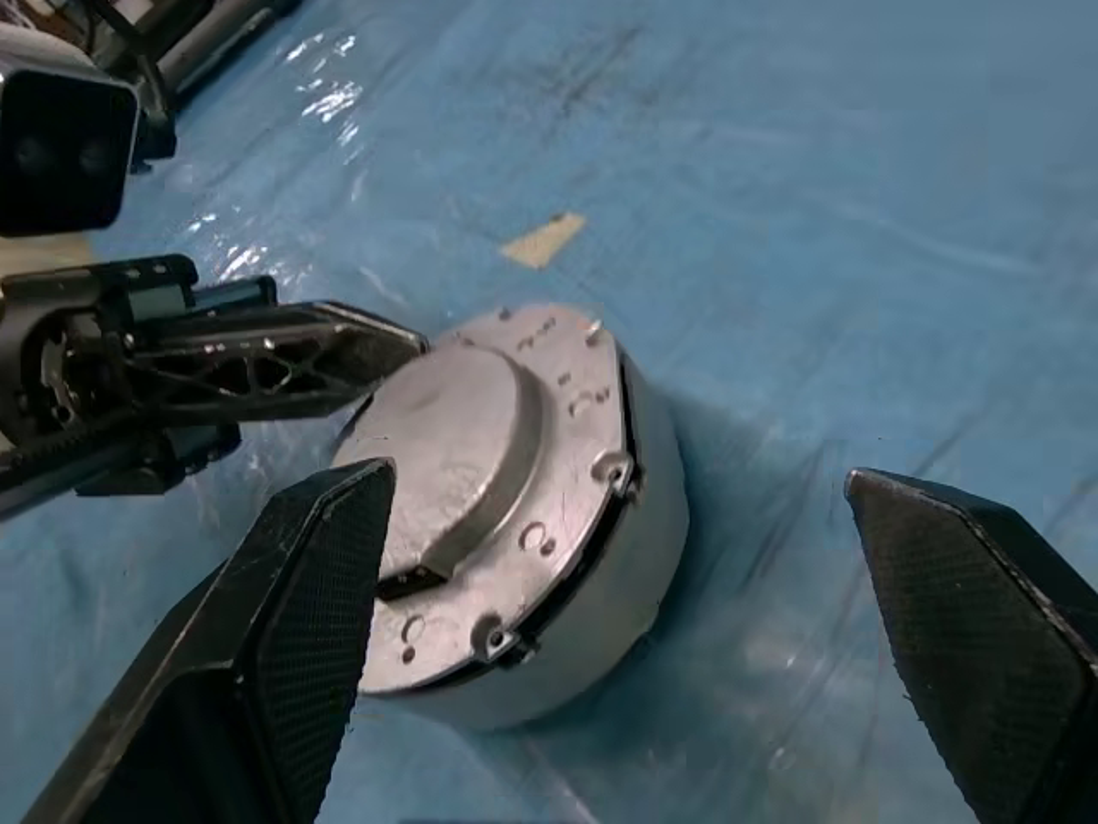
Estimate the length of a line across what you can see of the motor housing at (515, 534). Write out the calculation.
True span ~ 9.0 cm
Edges: (488, 313), (538, 716)
Span in pixels = sqrt((538 - 488)**2 + (716 - 313)**2) = 406 px
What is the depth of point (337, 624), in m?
0.079
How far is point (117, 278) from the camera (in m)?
0.164
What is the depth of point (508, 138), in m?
0.278
